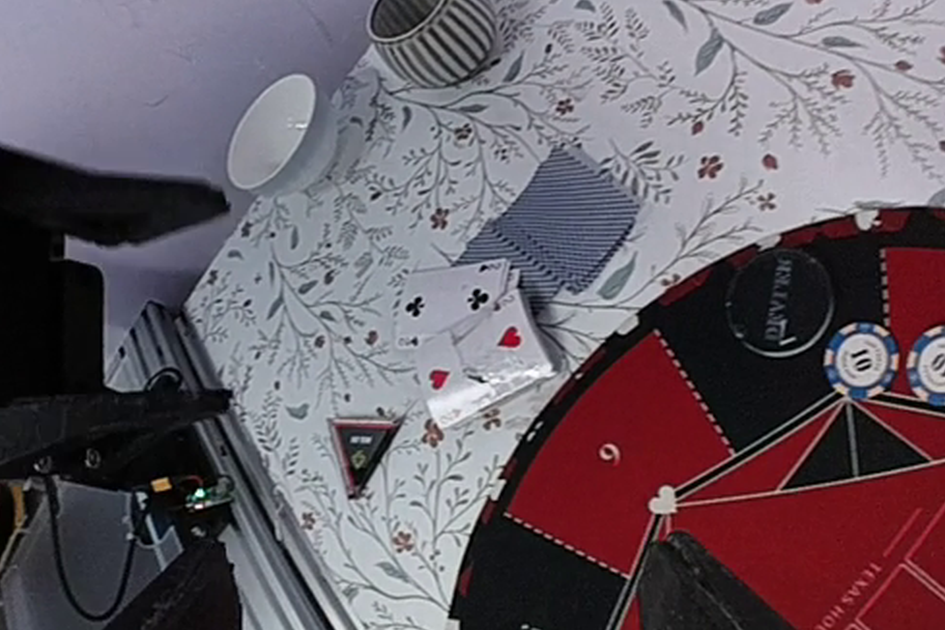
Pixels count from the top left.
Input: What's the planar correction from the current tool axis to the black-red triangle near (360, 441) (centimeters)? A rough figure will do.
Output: left by 5 centimeters / down by 24 centimeters
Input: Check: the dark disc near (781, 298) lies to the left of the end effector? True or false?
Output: false
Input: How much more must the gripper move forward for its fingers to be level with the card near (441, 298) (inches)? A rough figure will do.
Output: around 13 inches
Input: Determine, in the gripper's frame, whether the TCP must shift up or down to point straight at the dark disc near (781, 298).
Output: down
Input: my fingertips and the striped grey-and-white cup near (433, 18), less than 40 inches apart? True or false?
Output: true
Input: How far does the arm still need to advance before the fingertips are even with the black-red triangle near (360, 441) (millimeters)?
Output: around 287 millimeters
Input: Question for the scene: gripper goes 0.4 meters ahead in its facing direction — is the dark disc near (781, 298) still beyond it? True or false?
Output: false
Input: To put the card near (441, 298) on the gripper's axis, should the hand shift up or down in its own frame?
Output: down
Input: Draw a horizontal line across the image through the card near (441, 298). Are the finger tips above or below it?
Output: below
